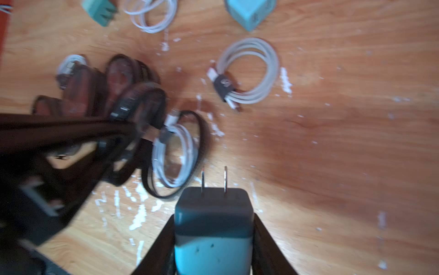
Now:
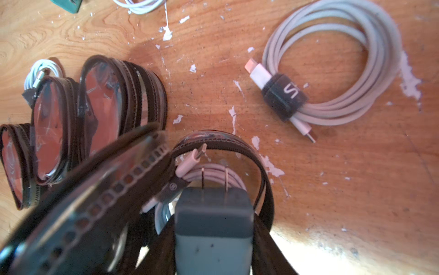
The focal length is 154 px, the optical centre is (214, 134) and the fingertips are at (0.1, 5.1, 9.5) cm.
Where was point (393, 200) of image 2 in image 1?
[276, 147]
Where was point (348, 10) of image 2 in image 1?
[259, 45]
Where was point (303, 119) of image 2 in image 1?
[232, 99]
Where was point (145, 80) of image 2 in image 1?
[147, 73]
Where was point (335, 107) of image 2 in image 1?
[249, 94]
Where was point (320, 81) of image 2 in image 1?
[246, 81]
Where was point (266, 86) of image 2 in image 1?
[215, 81]
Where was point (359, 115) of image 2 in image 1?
[260, 99]
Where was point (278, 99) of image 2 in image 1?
[219, 88]
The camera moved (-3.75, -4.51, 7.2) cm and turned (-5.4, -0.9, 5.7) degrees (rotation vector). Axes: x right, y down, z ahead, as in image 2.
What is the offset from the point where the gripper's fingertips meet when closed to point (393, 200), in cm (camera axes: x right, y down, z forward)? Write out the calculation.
In image 1: (276, 147)
Lens distortion: small
With the camera's turn undone = (276, 147) rotated by (5.4, 0.9, -5.7) degrees = (279, 126)
Parallax in x = 279 - 393 = -114 px
Pixels from centre = 279 - 214 = 65 px
Depth = (focal length * move right - pixels from centre * move ahead) / parallax = (154 * (-3.75) - 65 * 7.2) / (-114) = (-577.5 - 468) / (-114) = -1045.5 / (-114) = 9.2 cm
Right of the camera ≈ 10.8 cm
Down from the camera ≈ 3.7 cm
From the fingertips = (right, down, depth) - fingertips = (10.8, 3.7, 9.2) - (0.1, 5.1, 9.5) = (10.7, -1.4, -0.3) cm
Would the fingertips close on that exact spot? no
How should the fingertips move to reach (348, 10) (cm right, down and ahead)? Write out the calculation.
In image 1: (259, 45)
Lens distortion: small
With the camera's turn undone = (259, 45) rotated by (5.4, 0.9, -5.7) degrees = (254, 19)
Parallax in x = 254 - 348 = -94 px
Pixels from centre = 254 - 214 = 40 px
Depth = (focal length * move right - pixels from centre * move ahead) / parallax = (154 * (-3.75) - 40 * 7.2) / (-94) = (-577.5 - 288) / (-94) = -865.5 / (-94) = 9.2 cm
Right of the camera ≈ 8.1 cm
Down from the camera ≈ -6.9 cm
From the fingertips = (right, down, depth) - fingertips = (8.1, -6.9, 9.2) - (0.1, 5.1, 9.5) = (8.0, -12.0, -0.3) cm
Would the fingertips close on that exact spot? no
